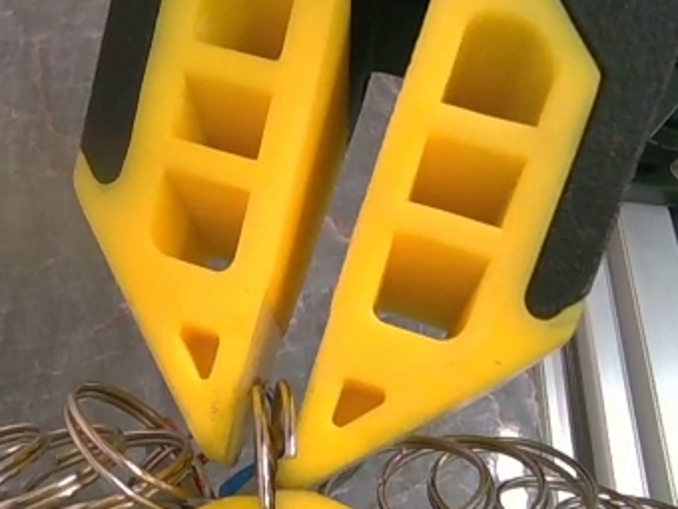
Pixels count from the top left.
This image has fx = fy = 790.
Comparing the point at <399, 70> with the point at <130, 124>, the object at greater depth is the point at <399, 70>.
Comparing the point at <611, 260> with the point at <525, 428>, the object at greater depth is the point at <611, 260>.
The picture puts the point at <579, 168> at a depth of 8.4 cm.
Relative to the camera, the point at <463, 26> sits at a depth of 8.5 cm.
